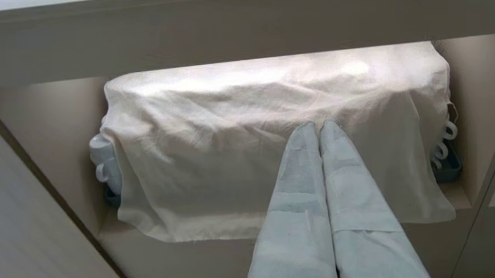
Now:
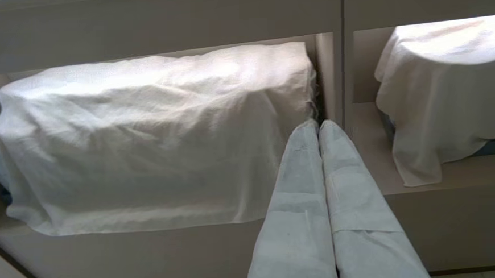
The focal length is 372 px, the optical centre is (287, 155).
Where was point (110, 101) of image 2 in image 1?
[231, 99]
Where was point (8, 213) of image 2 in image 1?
[118, 216]
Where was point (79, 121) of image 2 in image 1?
[199, 120]
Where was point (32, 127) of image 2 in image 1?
[147, 125]
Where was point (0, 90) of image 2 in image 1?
[106, 86]
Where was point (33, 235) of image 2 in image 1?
[140, 240]
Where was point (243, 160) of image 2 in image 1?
[378, 164]
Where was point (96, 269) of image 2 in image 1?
[196, 276]
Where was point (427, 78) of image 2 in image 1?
out of view
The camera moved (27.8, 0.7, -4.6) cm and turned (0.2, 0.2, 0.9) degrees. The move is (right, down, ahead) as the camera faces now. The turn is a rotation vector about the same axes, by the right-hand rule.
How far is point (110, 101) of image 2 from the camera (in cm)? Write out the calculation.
In image 1: (231, 99)
Lens distortion: small
Corrected for the turn = (231, 99) rotated by (-0.2, -0.2, -0.9) degrees = (229, 101)
Disparity in x = 229 − 110 = 119 px
Pixels from centre = 229 − 287 = -58 px
Depth = (focal length × move right − pixels from centre × move ahead) ÷ disparity = (372 × 27.8 − (-58) × (-4.6)) ÷ 119 = (10341.6 − 266.8) ÷ 119 = 10074.8 ÷ 119 = 84.7 cm
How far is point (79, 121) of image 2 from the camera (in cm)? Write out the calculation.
In image 1: (199, 120)
Lens distortion: small
Corrected for the turn = (199, 120) rotated by (-0.2, -0.2, -0.9) degrees = (197, 123)
Disparity in x = 197 − 79 = 118 px
Pixels from centre = 197 − 287 = -90 px
Depth = (focal length × move right − pixels from centre × move ahead) ÷ disparity = (372 × 27.8 − (-90) × (-4.6)) ÷ 118 = (10341.6 − 414) ÷ 118 = 9927.6 ÷ 118 = 84.1 cm
